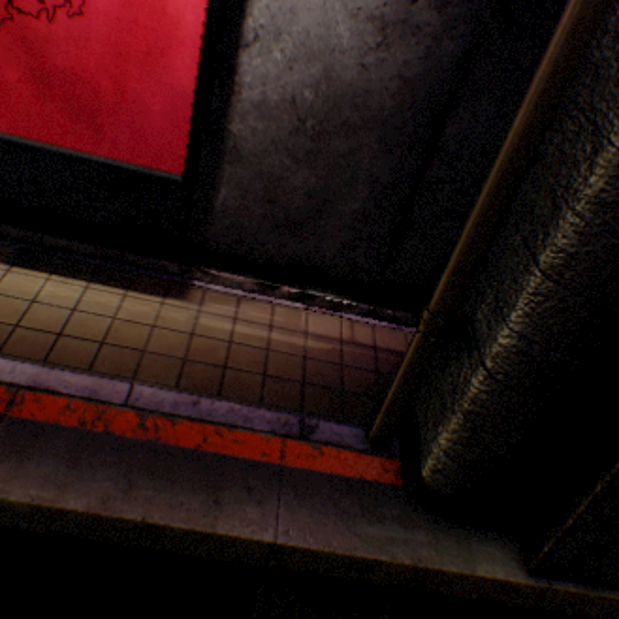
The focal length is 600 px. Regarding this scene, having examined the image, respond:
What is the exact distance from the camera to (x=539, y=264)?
3.47 m

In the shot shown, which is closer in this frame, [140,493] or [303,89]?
[140,493]

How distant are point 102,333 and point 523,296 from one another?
3433 millimetres

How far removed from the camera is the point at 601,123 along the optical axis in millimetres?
3101

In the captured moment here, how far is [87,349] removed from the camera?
4985 mm

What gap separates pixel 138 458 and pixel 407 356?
2049 millimetres

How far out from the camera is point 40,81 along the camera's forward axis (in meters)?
4.34

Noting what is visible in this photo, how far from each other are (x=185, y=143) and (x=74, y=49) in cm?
97

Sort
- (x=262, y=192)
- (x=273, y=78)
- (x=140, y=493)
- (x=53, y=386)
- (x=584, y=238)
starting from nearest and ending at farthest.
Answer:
(x=584, y=238)
(x=140, y=493)
(x=53, y=386)
(x=273, y=78)
(x=262, y=192)

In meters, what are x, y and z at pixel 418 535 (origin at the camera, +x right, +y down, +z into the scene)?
(0.80, 1.63, 4.39)

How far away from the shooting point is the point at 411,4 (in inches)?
179

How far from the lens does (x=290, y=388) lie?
5198 mm

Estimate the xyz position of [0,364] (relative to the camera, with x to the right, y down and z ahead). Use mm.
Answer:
(-2341, 410, 4656)

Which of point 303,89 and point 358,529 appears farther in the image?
point 303,89

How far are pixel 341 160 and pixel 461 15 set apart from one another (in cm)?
151

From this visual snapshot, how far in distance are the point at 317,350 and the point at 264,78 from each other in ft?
8.05

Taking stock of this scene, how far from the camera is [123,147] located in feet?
15.2

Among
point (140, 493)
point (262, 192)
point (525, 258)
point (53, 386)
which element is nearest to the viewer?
point (525, 258)

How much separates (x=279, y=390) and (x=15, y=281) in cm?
254

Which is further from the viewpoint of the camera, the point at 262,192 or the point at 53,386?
the point at 262,192

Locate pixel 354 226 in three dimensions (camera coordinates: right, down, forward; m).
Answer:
(0.45, -0.80, 5.76)

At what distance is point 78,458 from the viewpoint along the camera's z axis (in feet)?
13.8

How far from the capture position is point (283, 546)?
4131 mm
